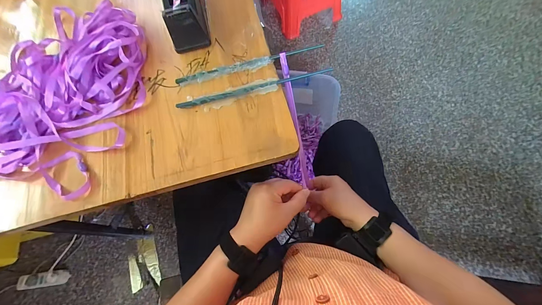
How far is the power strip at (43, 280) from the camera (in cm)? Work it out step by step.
Opposite edges: (16, 284), (71, 275)
Real size ~ 22.1 cm
Apparent size = sqrt((71 - 16)**2 + (284 - 275)**2) = 56 px
Focal length ~ 240 px
Distance = focal length * real size / apparent size = 240 * 22.1 / 56 = 94.7 cm
